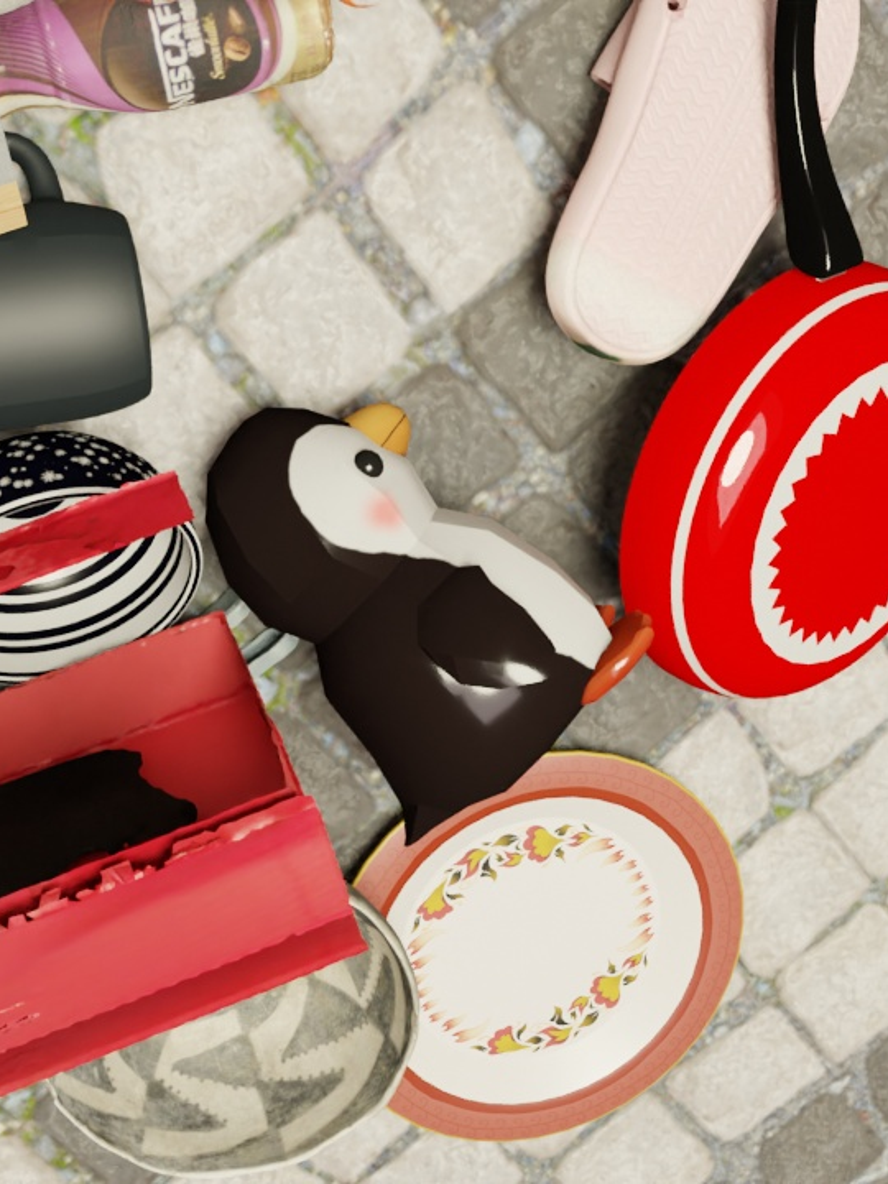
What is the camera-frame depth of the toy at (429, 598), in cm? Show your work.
Opposite edges: (231, 434), (548, 753)
Real size parallel to the image plane ≈ 19.3 cm
Size in the image = √((548 − 231)² + (753 − 434)²) = 450 px
Focal length ≈ 1510 px
Distance from the camera = focal length × real size / size in the image = 1510 × 19.3 / 450 = 64.8 cm
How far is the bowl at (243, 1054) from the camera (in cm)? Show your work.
Opposite edges: (98, 1147), (409, 958)
Real size parallel to the image plane ≈ 17.2 cm
Size in the image = √((409 − 98)² + (1147 − 958)²) = 364 px
Distance from the camera = focal length × real size / size in the image = 1510 × 17.2 / 364 = 71.4 cm
